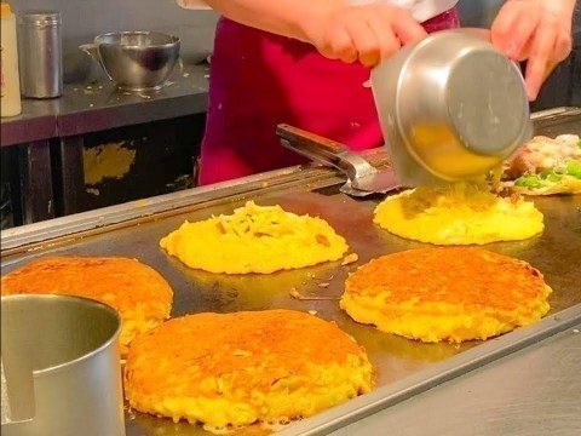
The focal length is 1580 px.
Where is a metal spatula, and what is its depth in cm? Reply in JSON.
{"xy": [339, 161], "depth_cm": 185.1}
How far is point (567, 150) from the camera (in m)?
1.933
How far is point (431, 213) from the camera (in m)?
1.732
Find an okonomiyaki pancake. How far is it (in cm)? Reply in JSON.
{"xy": [245, 368], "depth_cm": 135.4}
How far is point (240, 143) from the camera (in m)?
2.024
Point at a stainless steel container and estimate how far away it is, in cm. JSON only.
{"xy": [450, 107], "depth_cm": 139.3}
